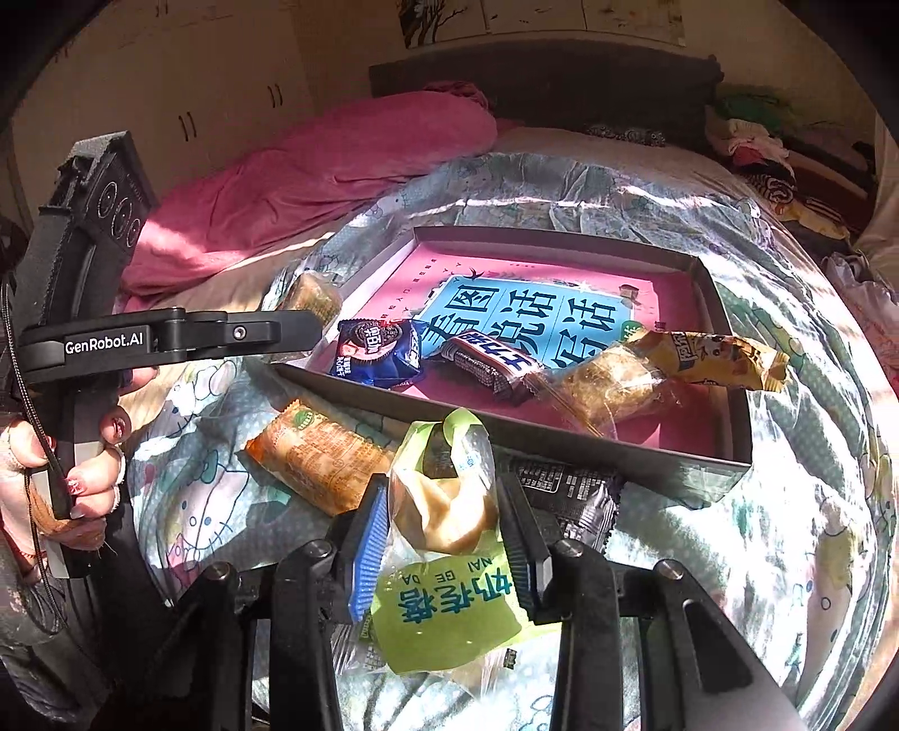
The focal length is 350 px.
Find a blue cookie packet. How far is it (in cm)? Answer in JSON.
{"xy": [378, 350], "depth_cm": 21.8}
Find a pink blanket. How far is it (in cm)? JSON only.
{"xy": [315, 163], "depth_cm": 55.9}
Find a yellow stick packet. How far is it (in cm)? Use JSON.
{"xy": [714, 352], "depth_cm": 14.3}
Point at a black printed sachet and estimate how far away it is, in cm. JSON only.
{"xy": [568, 495], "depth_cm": 14.2}
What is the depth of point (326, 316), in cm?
15.2
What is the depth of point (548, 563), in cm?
7.2
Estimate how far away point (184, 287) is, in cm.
50.5
